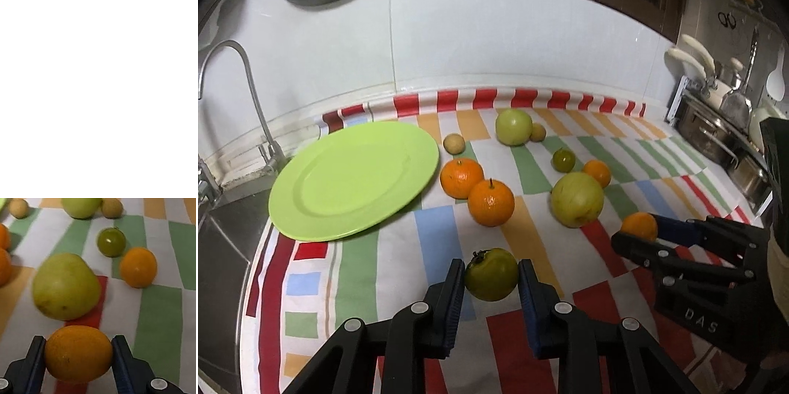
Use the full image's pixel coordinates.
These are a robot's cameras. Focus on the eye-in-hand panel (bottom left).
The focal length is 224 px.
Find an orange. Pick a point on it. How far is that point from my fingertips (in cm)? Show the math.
Where the fingertips would meet: pixel (80, 343), depth ~ 12.9 cm
Orange: pixel (78, 359), depth ~ 10.0 cm
Forward = object depth - fingertip depth = 10.0 - 12.9 = -2.9 cm
Right of the fingertips ~ -0.1 cm
Down from the fingertips ~ -0.1 cm
Total distance = sqrt(forward**2 + right**2 + down**2) = sqrt((-2.9)**2 + (-0.1)**2 + (-0.1)**2) = 2.9 cm
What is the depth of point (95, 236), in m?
0.24
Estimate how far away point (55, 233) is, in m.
0.25
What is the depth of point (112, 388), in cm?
13.4
